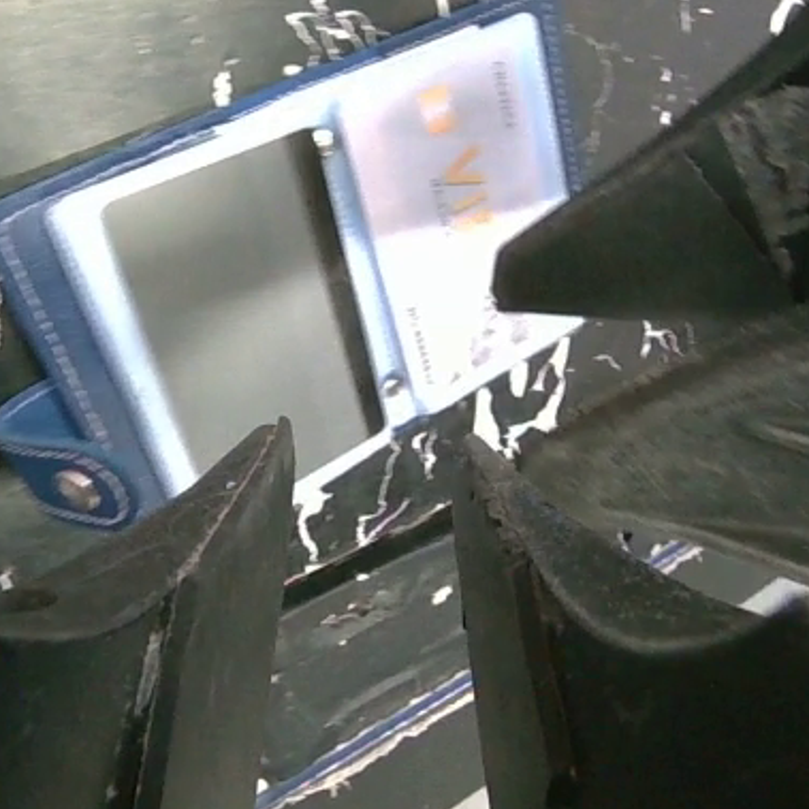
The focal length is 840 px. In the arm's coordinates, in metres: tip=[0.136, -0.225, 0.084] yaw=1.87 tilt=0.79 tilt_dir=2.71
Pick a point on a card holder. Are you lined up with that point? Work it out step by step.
Card holder: pixel (291, 282)
Spot straight below the gripper: (229, 357)
Error right in the image: about 0.016 m
Error up in the image: about 0.016 m
Image right, in the arm's axes = (cos(yaw), sin(yaw)) = (cos(1.87), sin(1.87)) = (-0.295, 0.956)
Image up, in the arm's axes = (-sin(yaw), cos(yaw)) = (-0.956, -0.295)
Move = error right * image right + error up * image up = 0.016 * (-0.295, 0.956) + 0.016 * (-0.956, -0.295) = (-0.020, 0.011) m
Goal = tip + move = (0.136, -0.225) + (-0.020, 0.011) = (0.116, -0.214) m
Length of the move = sqrt((-0.020)^2 + 0.011^2) = 0.023 m
Lined up (within 0.02 m)? 0.023 >= 0.02, so no
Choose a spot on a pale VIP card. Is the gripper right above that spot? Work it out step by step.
Pale VIP card: pixel (459, 178)
Spot straight below the gripper: (229, 357)
Error right in the image: about 0.067 m
Error up in the image: about 0.038 m
Image right, in the arm's axes = (cos(yaw), sin(yaw)) = (cos(1.87), sin(1.87)) = (-0.295, 0.956)
Image up, in the arm's axes = (-sin(yaw), cos(yaw)) = (-0.956, -0.295)
Move = error right * image right + error up * image up = 0.067 * (-0.295, 0.956) + 0.038 * (-0.956, -0.295) = (-0.056, 0.053) m
Goal = tip + move = (0.136, -0.225) + (-0.056, 0.053) = (0.080, -0.172) m
Length of the move = sqrt((-0.056)^2 + 0.053^2) = 0.077 m
Lined up (within 0.02 m)? 0.077 >= 0.02, so no
